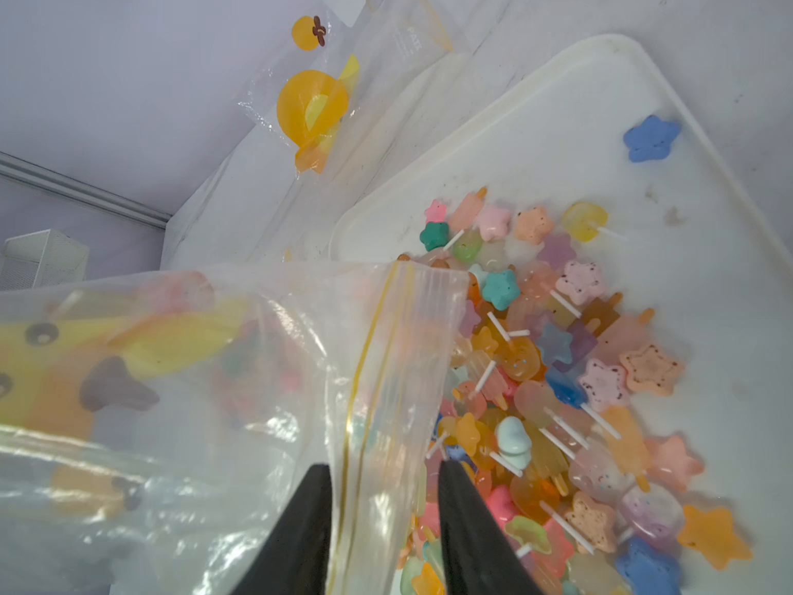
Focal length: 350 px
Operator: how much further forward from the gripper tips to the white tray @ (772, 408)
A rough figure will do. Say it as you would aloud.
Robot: Four centimetres
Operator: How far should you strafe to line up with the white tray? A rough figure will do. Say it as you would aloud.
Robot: Right by sixteen centimetres
